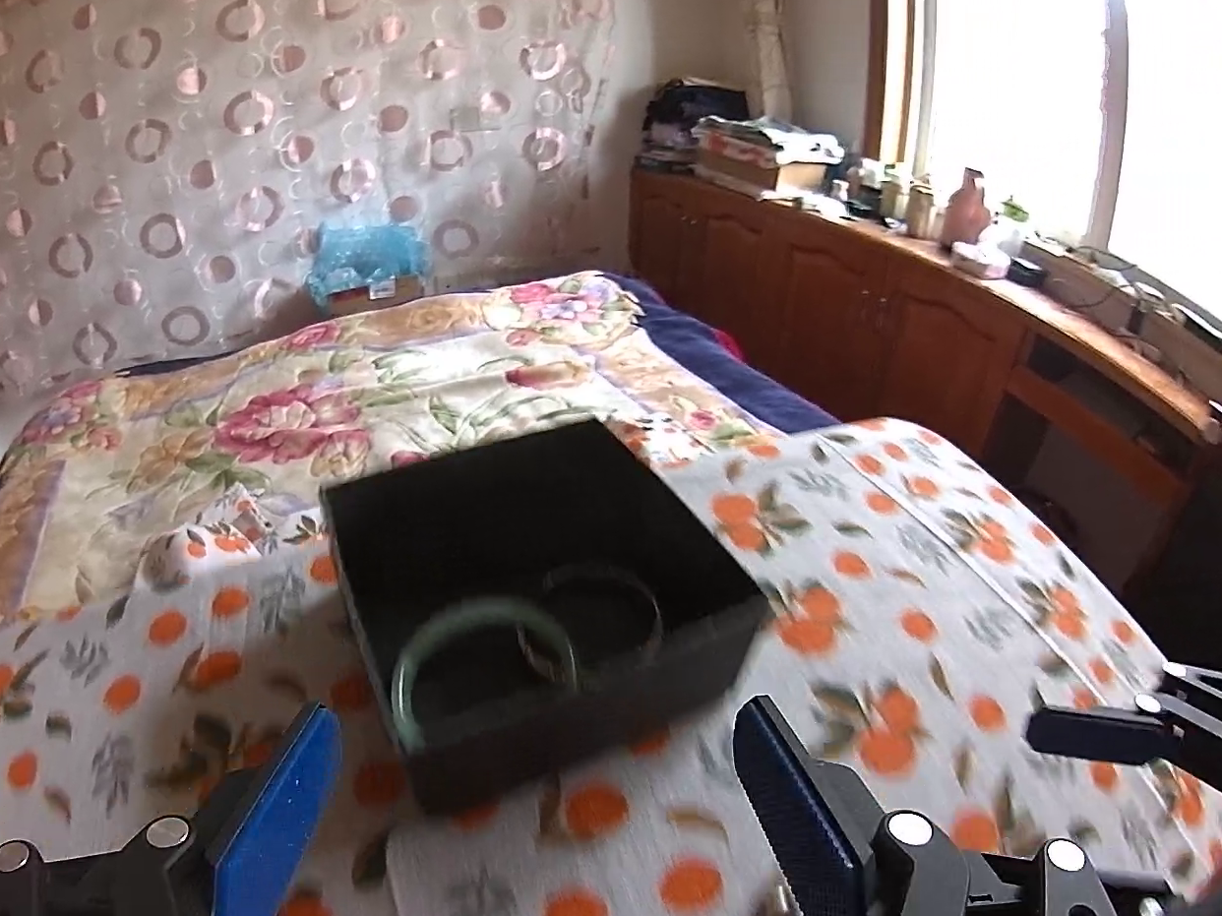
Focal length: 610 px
Tell me the width of the black box in the real world. (in inches) No need to be exact.
=> About 6 in.
How far from the orange-print blanket at <931, 609> is the floral bedspread at <116, 462>, in inches? No need to be exact.
=> About 45 in.
How far does the camera sit from the orange-print blanket at <931, 609>, in inches? No need to be exact.
=> About 10 in.
